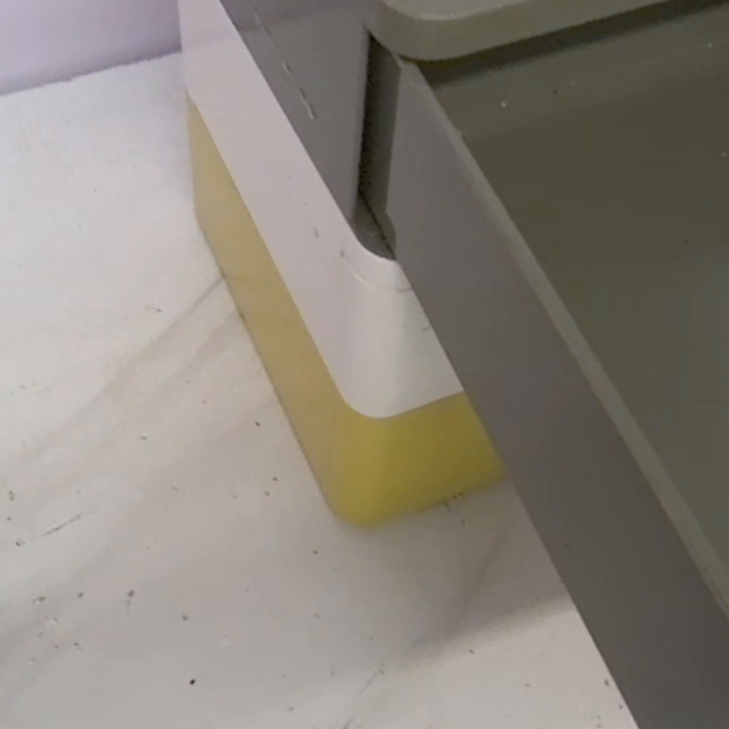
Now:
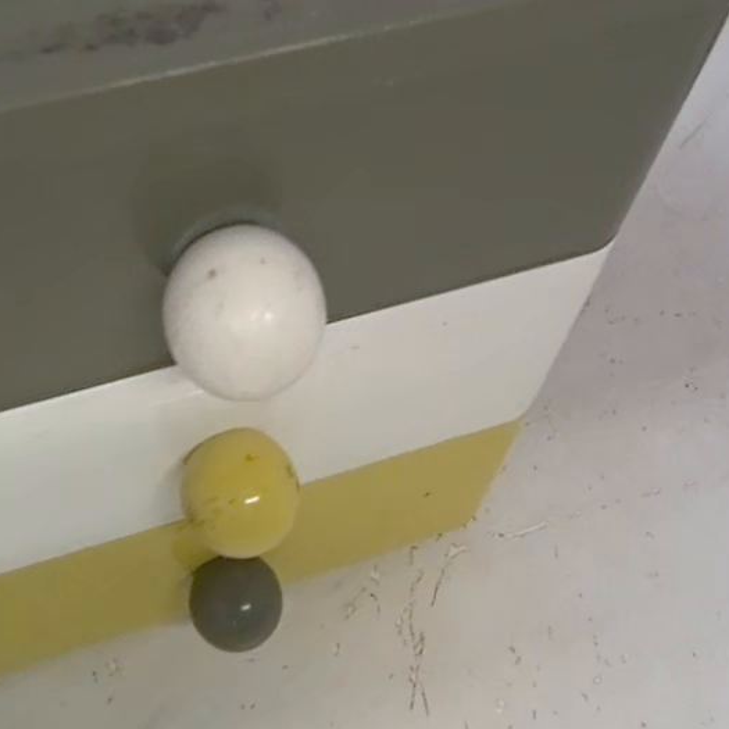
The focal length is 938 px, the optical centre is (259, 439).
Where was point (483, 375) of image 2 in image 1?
out of view
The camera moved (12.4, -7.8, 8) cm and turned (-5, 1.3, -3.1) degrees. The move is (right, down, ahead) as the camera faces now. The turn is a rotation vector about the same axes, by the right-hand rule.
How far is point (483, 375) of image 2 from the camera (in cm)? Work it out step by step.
Same point in image 1: out of view, so can't triangulate
Estimated depth ~ 24.1 cm
